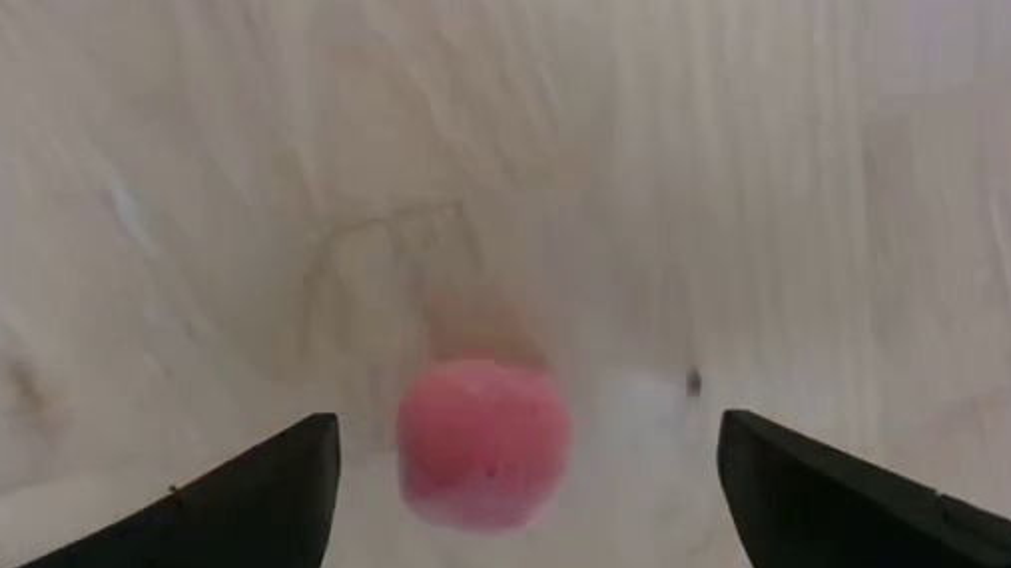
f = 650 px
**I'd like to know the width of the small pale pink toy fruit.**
0.032 meters

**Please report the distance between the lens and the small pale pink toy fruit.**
0.112 meters

